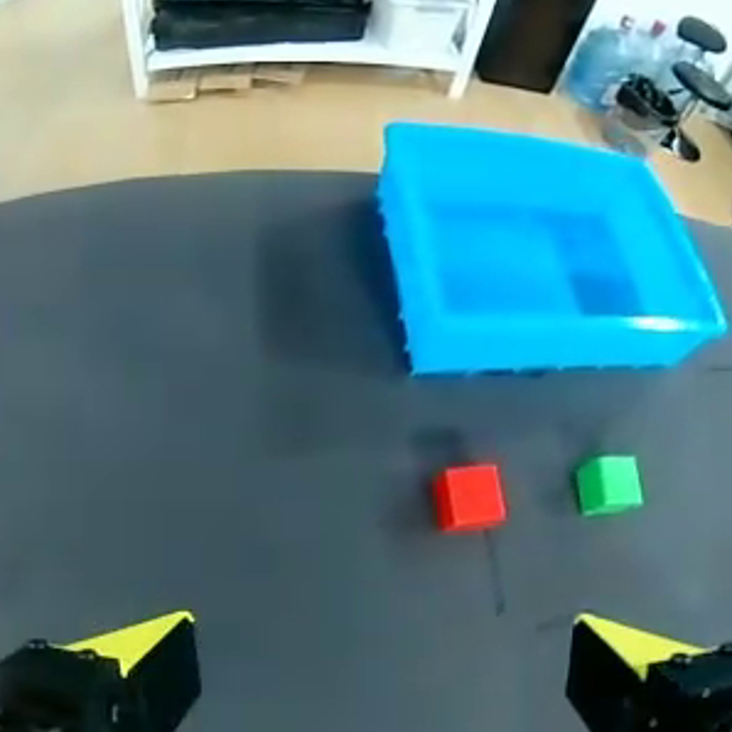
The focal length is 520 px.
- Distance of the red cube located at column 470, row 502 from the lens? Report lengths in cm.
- approximately 27.0 cm
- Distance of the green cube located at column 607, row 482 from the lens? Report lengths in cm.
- approximately 28.7 cm
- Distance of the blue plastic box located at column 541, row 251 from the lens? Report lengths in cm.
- approximately 37.4 cm
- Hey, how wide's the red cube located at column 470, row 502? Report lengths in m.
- approximately 0.036 m
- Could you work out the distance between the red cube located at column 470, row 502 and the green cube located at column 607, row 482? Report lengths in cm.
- approximately 8.9 cm
